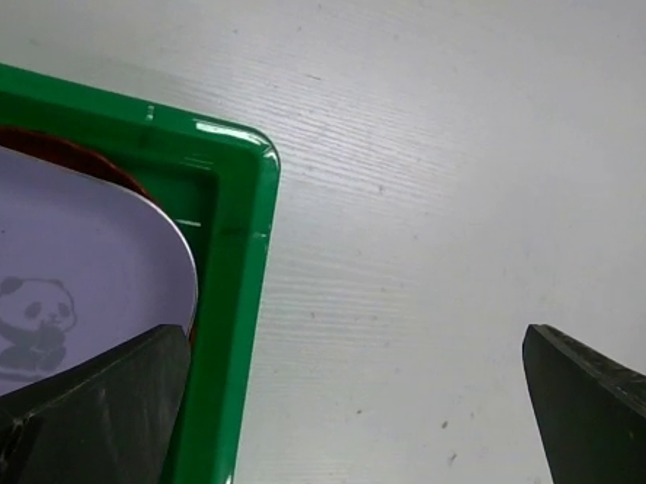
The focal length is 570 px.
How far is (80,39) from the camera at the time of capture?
31.2 centimetres

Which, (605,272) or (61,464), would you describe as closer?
(61,464)

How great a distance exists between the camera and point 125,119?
0.859 ft

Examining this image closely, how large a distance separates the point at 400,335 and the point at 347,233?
79 mm

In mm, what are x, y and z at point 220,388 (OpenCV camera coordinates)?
(-50, 73, 283)

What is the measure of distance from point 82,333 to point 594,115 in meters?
0.404

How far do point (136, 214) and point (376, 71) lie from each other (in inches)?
7.29

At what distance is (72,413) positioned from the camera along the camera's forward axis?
0.097 metres

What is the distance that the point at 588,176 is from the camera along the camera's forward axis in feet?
1.467

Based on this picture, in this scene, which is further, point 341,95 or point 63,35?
point 341,95

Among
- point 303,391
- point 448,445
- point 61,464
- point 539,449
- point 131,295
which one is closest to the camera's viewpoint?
point 61,464

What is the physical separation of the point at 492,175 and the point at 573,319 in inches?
5.50

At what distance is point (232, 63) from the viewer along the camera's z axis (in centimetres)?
34.1

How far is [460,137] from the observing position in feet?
1.313

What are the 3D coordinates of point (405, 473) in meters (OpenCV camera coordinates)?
(0.057, 0.160, 0.382)

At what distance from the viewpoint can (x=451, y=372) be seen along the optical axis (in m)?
0.397

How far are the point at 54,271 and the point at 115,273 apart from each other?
0.028 meters

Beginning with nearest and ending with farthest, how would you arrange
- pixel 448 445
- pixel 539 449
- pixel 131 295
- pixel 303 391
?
pixel 131 295, pixel 303 391, pixel 448 445, pixel 539 449

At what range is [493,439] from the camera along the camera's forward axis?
0.411m

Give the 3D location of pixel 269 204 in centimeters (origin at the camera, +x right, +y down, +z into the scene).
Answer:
(-2.6, -1.8, 28.7)

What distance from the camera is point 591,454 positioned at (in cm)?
9.9

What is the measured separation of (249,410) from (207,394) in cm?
5.5

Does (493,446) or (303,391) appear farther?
(493,446)
